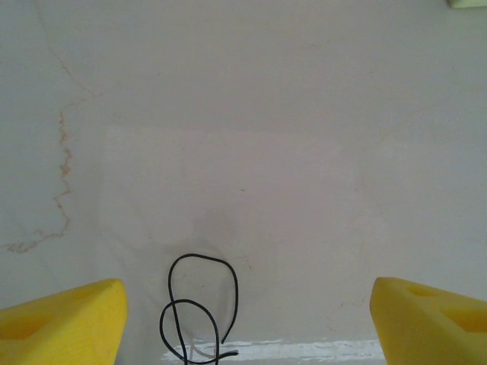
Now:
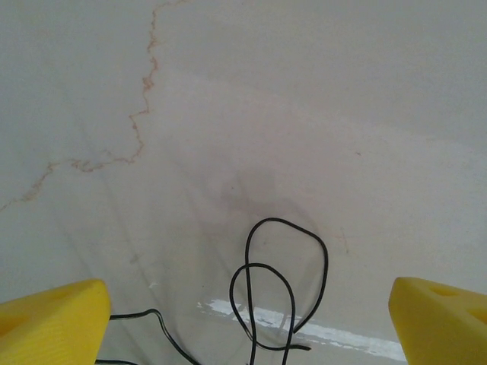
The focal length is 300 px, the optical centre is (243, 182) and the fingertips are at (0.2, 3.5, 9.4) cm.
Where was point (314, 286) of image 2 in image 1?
[230, 302]
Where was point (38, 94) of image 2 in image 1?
out of view
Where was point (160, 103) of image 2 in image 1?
[78, 182]
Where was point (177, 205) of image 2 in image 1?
[106, 262]
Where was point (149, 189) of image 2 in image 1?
[80, 254]
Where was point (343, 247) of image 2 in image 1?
[246, 264]
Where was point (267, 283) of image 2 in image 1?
[191, 312]
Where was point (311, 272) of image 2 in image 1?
[225, 292]
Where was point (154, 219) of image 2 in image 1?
[88, 278]
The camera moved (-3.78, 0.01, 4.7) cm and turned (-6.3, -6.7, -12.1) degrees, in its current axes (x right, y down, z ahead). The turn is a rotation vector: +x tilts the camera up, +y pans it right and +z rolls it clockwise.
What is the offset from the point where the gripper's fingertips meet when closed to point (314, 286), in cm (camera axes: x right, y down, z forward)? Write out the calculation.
In image 1: (230, 302)
Lens distortion: small
With the camera's turn undone = (230, 302) rotated by (6.3, 6.7, 12.1) degrees = (244, 264)
Shift in x = 244 - 314 = -70 px
Pixels from centre = 244 - 243 = 1 px
Depth = (focal length * move right - pixels from centre * move ahead) / shift = (300 * (-3.78) - 1 * 4.7) / (-70) = (-1134 - 4.7) / (-70) = -1138.7 / (-70) = 16.3 cm
Right of the camera = (x - centre x) * depth / focal length = (314 - 243) * 16.3 / 300 = 3.9 cm
Down from the camera = (y - centre y) * depth / focal length = (286 - 182) * 16.3 / 300 = 5.7 cm
From the fingertips = (right, down, depth) - fingertips = (3.9, 5.7, 16.3) - (0.2, 3.5, 9.4) = (3.7, 2.2, 6.9) cm
If I closed now, would that point be between the fingertips? no
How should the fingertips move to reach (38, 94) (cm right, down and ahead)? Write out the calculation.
In image 1: out of view, so can't triangulate
Depth by eye ≈ 16.5 cm
Right of the camera ≈ -11.5 cm
Down from the camera ≈ -4.9 cm
From the fingertips = (right, down, depth) - fingertips = (-11.5, -4.9, 16.5) - (0.2, 3.5, 9.4) = (-11.7, -8.4, 7.1) cm
If I closed now, would that point be between the fingertips? no
